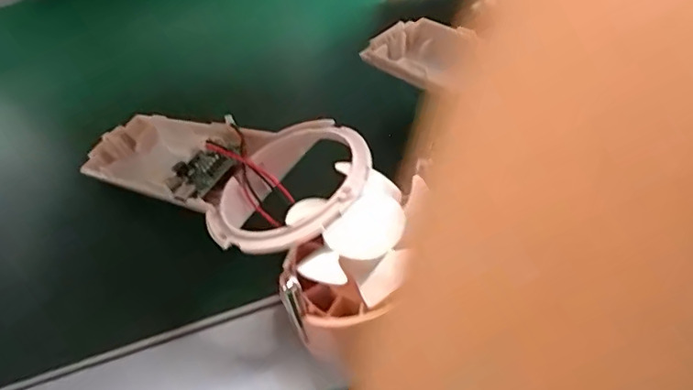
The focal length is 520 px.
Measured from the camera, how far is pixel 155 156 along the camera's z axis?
0.270 metres

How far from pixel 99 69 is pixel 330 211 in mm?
433

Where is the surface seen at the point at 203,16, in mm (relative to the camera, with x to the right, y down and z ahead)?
(-145, -182, 525)

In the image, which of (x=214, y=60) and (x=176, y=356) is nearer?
(x=176, y=356)

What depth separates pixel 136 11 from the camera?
0.507 meters

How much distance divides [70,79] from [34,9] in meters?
0.067

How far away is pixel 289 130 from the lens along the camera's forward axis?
204 millimetres

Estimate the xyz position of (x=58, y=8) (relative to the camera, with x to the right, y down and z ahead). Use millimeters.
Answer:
(-270, -175, 485)

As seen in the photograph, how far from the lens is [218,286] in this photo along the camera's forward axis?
0.509 m

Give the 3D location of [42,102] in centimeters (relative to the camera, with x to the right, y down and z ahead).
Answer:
(-28.7, -8.8, 49.0)

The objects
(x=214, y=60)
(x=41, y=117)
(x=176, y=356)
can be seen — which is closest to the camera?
(x=176, y=356)

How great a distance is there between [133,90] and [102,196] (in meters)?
0.110

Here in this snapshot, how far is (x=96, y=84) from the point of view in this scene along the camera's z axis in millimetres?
504

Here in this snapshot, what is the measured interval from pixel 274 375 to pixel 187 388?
0.101 ft

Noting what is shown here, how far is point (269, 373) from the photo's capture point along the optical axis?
0.185 meters

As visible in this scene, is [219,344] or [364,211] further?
[219,344]

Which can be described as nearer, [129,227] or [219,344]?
[219,344]

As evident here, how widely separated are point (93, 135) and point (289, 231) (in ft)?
1.359

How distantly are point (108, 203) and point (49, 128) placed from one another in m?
0.089

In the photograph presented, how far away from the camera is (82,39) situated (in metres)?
0.496

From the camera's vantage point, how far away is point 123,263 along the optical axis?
486 mm

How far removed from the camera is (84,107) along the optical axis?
1.642ft

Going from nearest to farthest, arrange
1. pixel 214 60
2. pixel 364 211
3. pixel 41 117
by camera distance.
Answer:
pixel 364 211 → pixel 41 117 → pixel 214 60
